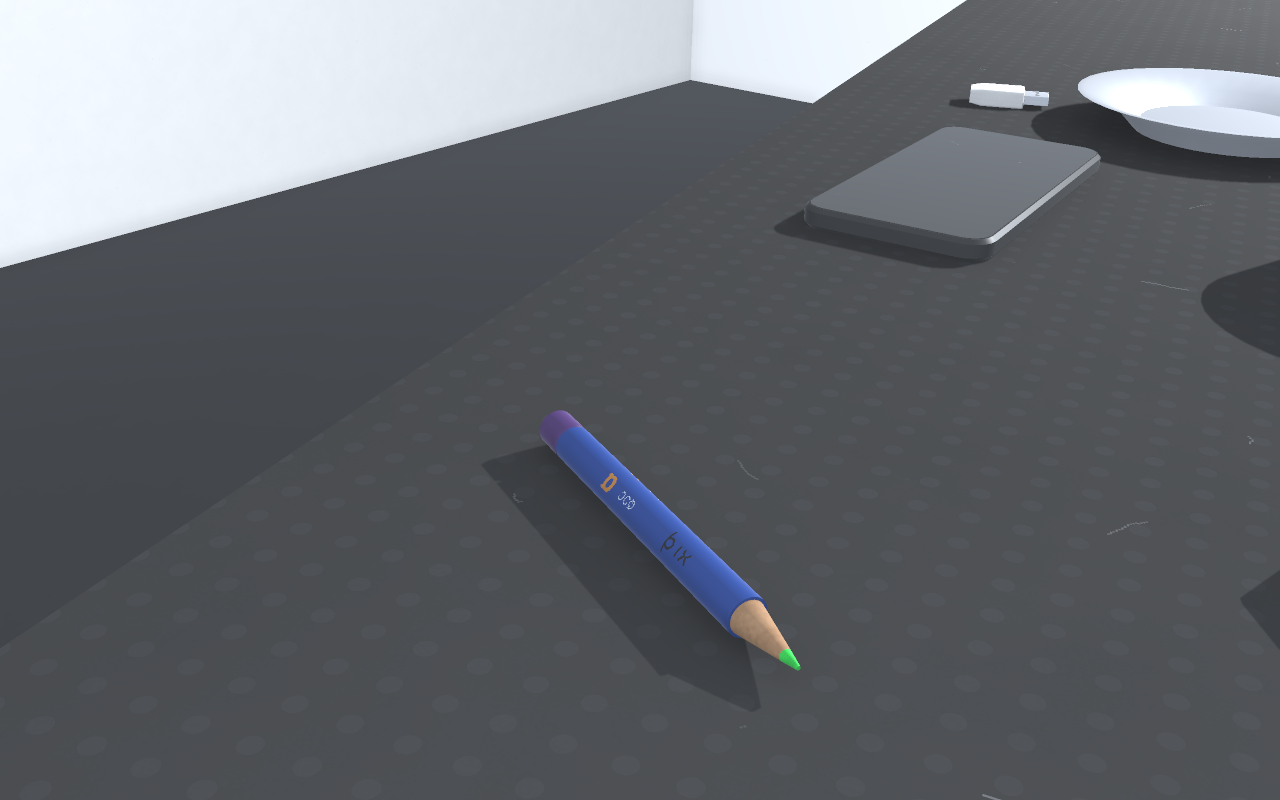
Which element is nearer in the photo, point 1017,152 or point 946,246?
point 946,246

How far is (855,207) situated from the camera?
471 millimetres

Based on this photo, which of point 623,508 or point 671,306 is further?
point 671,306

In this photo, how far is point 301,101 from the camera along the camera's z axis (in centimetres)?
347.5

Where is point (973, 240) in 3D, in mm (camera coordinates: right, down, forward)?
(115, -55, 443)

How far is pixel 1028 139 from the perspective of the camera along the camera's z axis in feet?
1.851

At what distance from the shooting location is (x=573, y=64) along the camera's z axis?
4.307 m

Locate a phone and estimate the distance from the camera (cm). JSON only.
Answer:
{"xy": [954, 192], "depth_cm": 49.1}

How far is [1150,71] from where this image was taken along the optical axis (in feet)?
2.180

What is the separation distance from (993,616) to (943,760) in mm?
46

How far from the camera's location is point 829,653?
24.8 centimetres

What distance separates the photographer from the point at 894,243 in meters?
0.457

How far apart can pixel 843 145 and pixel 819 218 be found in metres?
0.123

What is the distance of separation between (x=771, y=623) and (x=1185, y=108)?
19.85 inches

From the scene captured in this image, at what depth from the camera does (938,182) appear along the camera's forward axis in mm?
502

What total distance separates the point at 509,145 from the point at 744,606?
384.5cm

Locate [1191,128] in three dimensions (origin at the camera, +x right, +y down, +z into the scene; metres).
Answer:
(0.238, -0.117, 0.557)

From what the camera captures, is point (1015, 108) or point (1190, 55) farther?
point (1190, 55)
